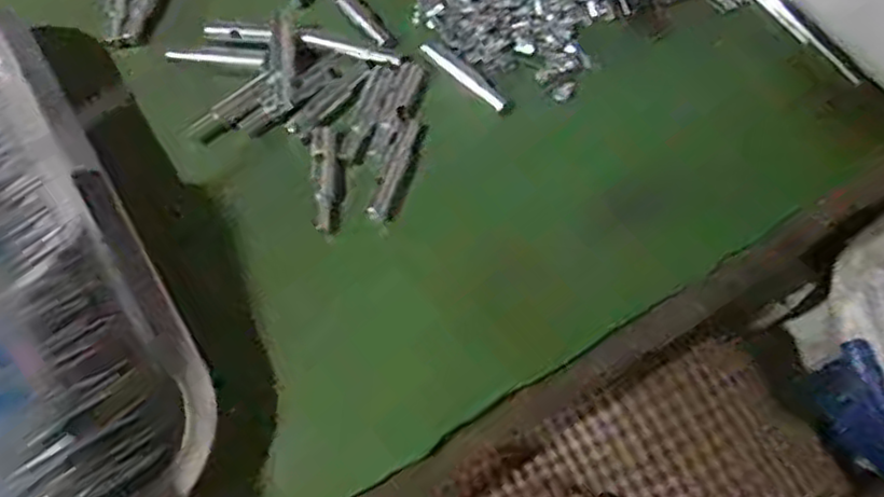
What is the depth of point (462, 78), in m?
0.36
